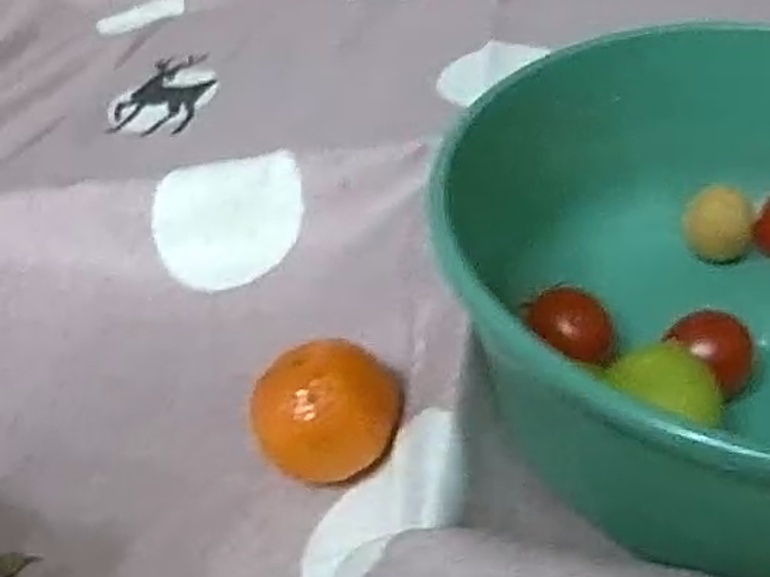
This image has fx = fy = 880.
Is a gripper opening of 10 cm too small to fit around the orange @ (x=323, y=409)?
no
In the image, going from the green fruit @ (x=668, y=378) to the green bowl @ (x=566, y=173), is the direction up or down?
up
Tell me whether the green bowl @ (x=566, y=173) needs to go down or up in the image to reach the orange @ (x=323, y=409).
down
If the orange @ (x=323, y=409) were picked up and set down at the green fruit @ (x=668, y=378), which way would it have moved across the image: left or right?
right
